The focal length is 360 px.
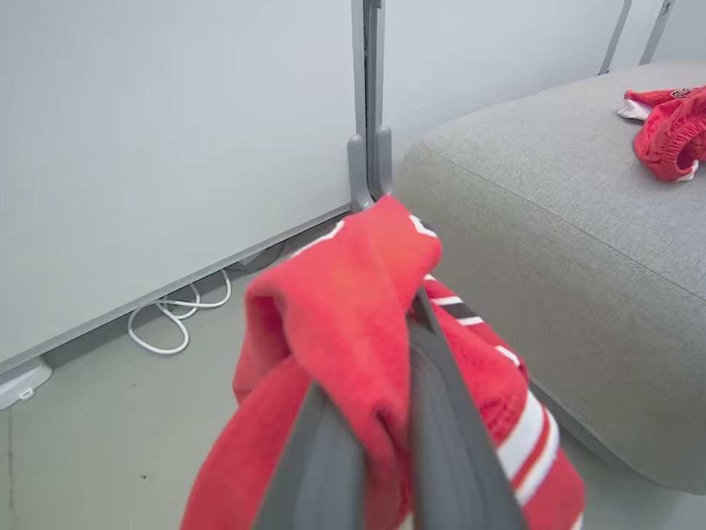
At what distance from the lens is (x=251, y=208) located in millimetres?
718

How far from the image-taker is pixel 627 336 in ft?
1.029

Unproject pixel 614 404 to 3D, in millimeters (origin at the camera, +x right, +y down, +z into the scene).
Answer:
(280, 151, 352)

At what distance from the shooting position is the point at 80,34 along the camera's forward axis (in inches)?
17.52

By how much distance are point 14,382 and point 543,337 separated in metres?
0.821

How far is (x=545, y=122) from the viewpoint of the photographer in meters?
0.478

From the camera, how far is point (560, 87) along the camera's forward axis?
624 mm

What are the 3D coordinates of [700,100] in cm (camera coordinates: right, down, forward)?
(34.5, -16.4, 30.1)

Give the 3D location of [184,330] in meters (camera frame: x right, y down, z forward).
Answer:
(-0.314, 0.124, 0.717)

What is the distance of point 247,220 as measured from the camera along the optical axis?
0.727 metres

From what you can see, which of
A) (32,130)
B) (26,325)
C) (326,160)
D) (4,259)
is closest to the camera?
(32,130)

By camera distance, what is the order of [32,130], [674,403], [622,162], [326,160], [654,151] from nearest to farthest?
[674,403]
[654,151]
[622,162]
[32,130]
[326,160]

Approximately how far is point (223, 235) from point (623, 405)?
67.6cm

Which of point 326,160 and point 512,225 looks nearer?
point 512,225

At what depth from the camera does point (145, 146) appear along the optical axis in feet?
1.824

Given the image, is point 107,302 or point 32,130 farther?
point 107,302

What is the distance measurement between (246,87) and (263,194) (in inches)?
7.71

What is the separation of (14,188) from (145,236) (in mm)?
174

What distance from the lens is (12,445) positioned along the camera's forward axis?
1.905 feet

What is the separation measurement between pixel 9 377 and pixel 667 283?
92.8 cm

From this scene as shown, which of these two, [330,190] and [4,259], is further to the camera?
[330,190]

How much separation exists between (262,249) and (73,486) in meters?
0.472

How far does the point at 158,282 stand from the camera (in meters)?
0.688
